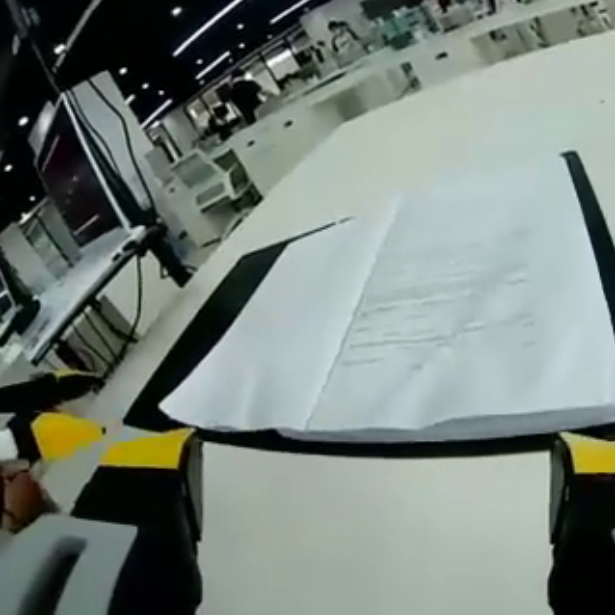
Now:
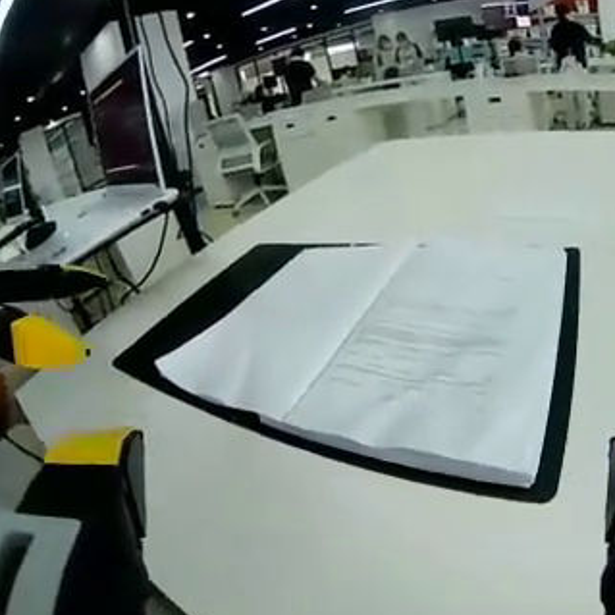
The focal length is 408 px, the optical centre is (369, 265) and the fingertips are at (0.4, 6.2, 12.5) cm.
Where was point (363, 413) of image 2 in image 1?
[393, 392]
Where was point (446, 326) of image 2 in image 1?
[458, 269]
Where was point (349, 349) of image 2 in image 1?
[359, 327]
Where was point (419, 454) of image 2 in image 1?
[473, 420]
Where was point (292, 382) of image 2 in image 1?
[306, 383]
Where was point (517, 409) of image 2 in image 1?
[572, 332]
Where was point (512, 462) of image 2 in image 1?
[590, 396]
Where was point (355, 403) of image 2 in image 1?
[381, 384]
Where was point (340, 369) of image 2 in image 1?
[354, 351]
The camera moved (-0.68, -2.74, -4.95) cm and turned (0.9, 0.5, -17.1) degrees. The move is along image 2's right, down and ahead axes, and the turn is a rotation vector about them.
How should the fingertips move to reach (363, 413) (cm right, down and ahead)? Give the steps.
Same point in image 1: (393, 392)
Lens distortion: small
Corrected for the turn = (393, 392) rotated by (-0.9, -0.5, 17.1) degrees = (350, 400)
Parallax in x = 350 - 363 = -13 px
Pixels from centre = 350 - 369 = -19 px
Depth = (focal length * move right - pixels from centre * move ahead) / parallax = (408 * (-0.68) - (-19) * (-4.95)) / (-13) = (-277.44 - 94.05) / (-13) = -371.49 / (-13) = 28.6 cm
Right of the camera ~ -0.4 cm
Down from the camera ~ 10.9 cm
Offset = (right, down, depth) - fingertips = (-0.4, 10.9, 28.6) - (0.4, 6.2, 12.5) = (-0.8, 4.7, 16.1) cm
Is that point where the fingertips would close? no
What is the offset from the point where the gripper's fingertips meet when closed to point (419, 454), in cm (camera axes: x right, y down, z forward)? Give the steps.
Same point in image 1: (473, 420)
Lens distortion: too large to triangulate
Estimated depth ~ 23.9 cm
Right of the camera ~ 3.2 cm
Down from the camera ~ 12.0 cm
Offset = (right, down, depth) - fingertips = (3.2, 12.0, 23.9) - (0.4, 6.2, 12.5) = (2.8, 5.8, 11.4) cm
Is that point where the fingertips would close? no
